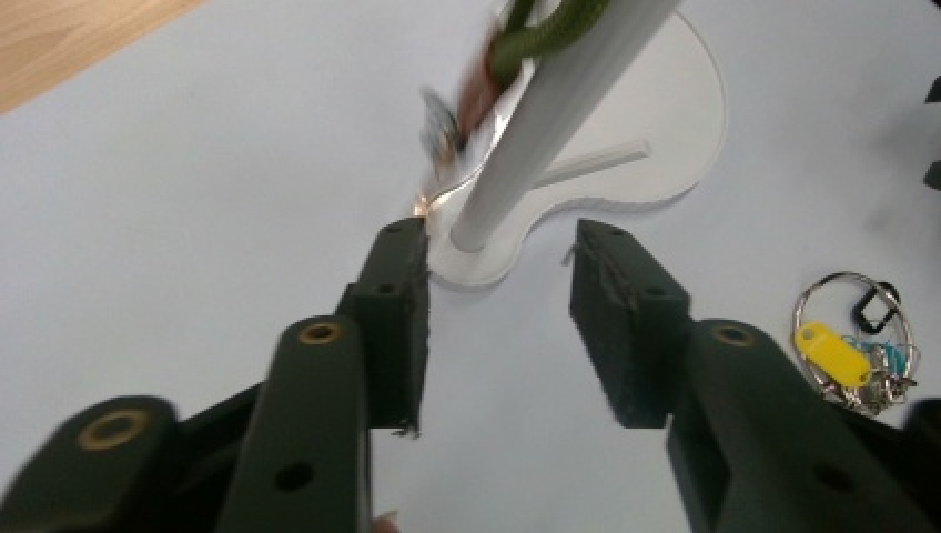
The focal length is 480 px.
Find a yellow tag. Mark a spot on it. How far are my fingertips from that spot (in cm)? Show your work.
Where the fingertips would meet: at (491, 245), depth ≈ 10.8 cm
Yellow tag: at (835, 356), depth ≈ 29.2 cm
Ahead = object depth − fingertip depth = 29.2 − 10.8 = 18.4 cm
Right of the fingertips ≈ 21.9 cm
Down from the fingertips ≈ 5.9 cm
Total distance = √(ahead² + right² + down²) = √(18.4² + 21.9² + 5.9²) = 29.2 cm
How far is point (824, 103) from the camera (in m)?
0.355
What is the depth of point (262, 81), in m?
0.266
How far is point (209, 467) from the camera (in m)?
0.064
